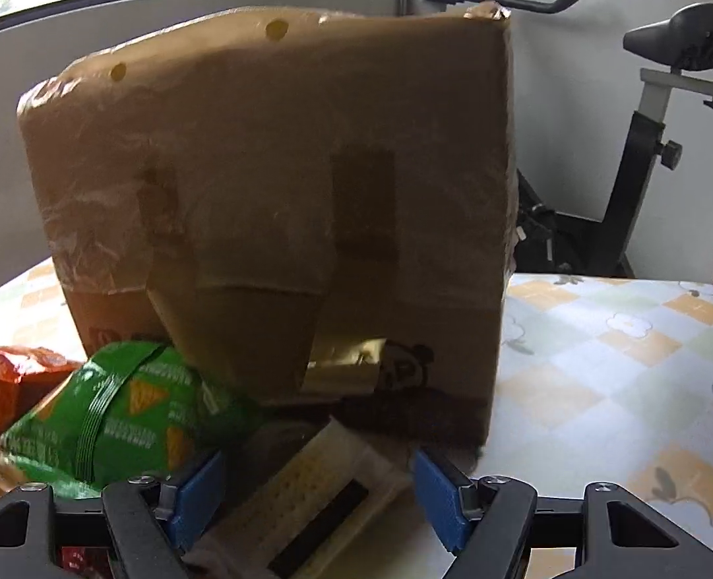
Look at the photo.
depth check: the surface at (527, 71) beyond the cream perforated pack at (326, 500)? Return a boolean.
true
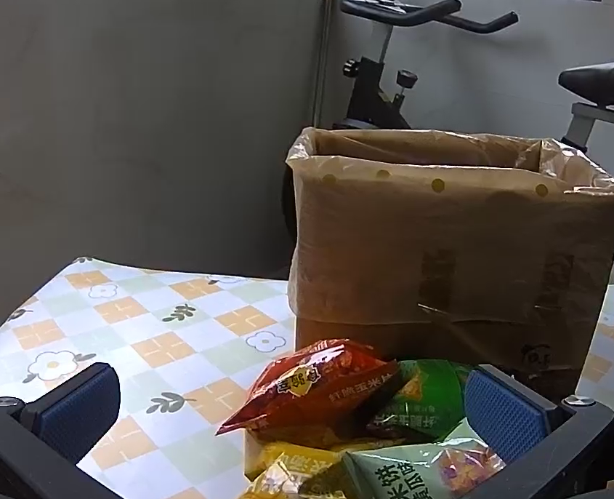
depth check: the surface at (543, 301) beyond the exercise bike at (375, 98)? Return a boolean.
false
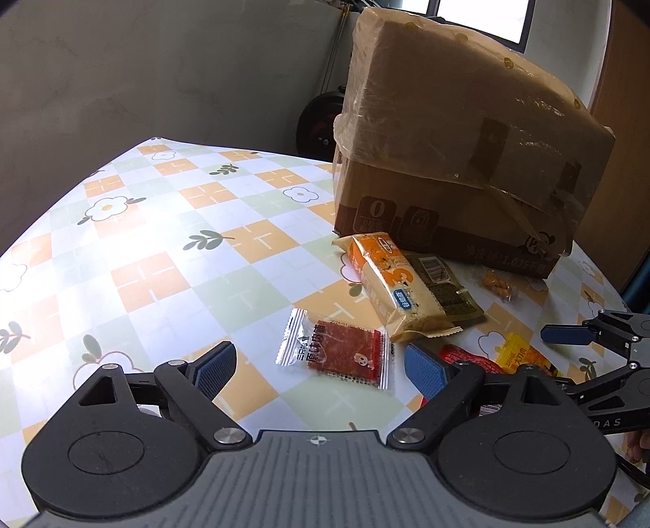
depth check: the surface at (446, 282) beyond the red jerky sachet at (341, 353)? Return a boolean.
true
